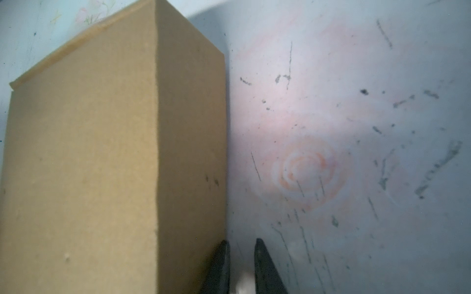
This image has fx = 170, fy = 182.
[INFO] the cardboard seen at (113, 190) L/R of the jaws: left
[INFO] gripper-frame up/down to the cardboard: up by 0.043 m
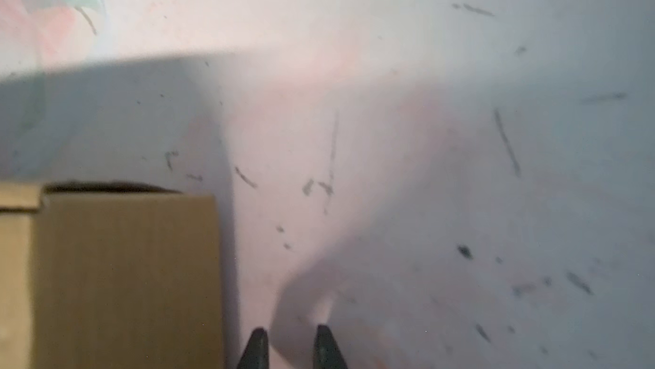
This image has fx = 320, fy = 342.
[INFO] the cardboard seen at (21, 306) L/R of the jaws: left
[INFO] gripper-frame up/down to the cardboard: up by 0.039 m
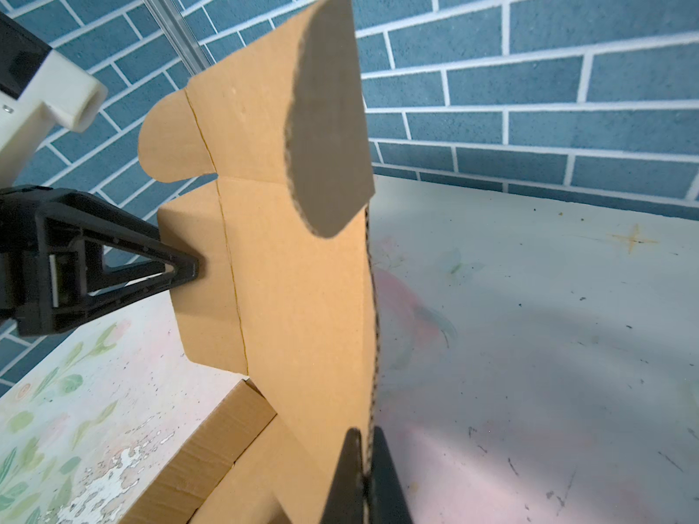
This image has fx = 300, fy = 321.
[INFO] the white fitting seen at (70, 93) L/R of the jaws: left
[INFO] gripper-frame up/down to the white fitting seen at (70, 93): up by 0.098 m
